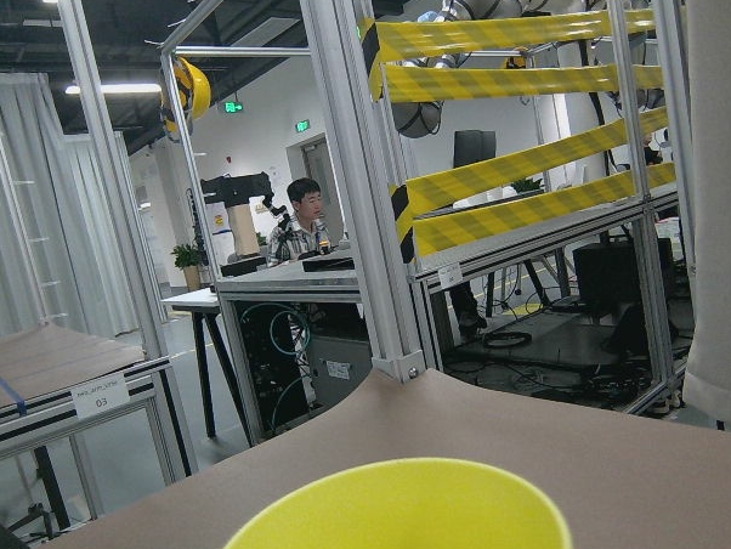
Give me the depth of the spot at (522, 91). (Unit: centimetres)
167.8 centimetres

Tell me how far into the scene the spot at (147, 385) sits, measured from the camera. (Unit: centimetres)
93.5 centimetres

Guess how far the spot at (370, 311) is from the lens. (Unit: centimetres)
46.4 centimetres

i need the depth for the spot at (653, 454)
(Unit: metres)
0.297 metres

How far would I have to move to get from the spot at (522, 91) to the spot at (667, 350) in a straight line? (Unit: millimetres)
1175 millimetres

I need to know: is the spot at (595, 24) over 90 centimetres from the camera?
yes

